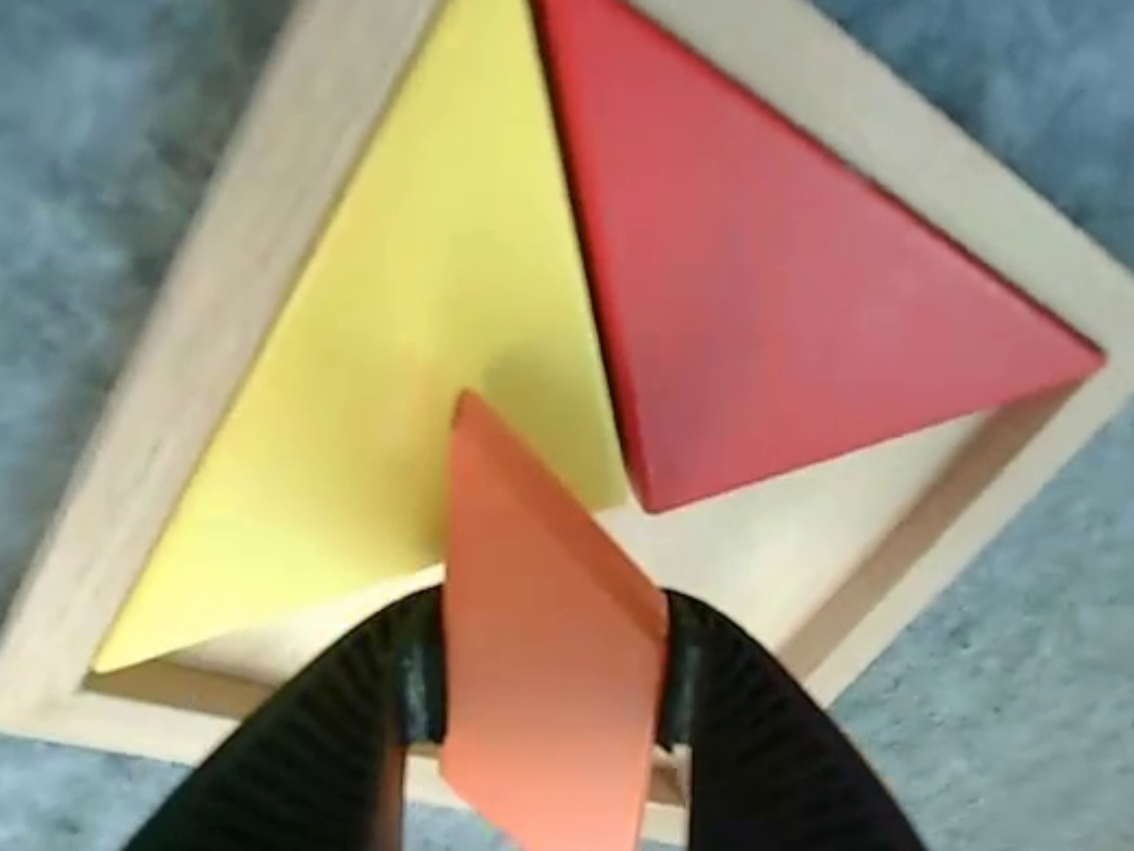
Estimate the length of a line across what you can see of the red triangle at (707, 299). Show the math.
Actual span ≈ 3.9 cm
Opposite edges: (617, 423), (820, 145)
Span in pixels = sqrt((820 - 617)^2 + (423 - 145)^2) = 344 px
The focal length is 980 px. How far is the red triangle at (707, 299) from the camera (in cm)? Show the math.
Distance = focal length * actual span / span in pixels = 980 * 3.9 / 344 = 11.1 cm
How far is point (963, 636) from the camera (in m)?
0.185
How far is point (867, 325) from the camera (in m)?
0.121
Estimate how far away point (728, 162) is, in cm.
10.2
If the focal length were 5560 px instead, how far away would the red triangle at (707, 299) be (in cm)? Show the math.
Distance = focal length * actual span / span in pixels = 5560 * 3.9 / 344 = 63.0 cm
